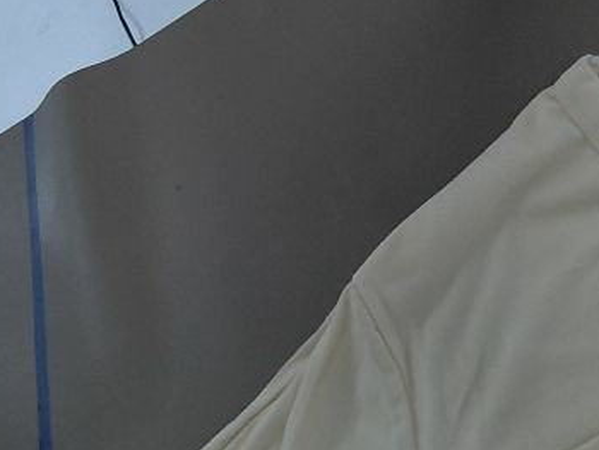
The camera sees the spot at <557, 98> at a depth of 0.352m.
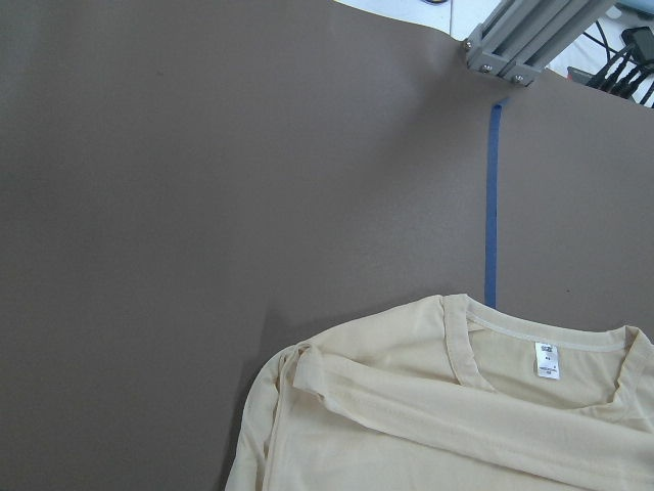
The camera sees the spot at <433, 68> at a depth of 0.419m.
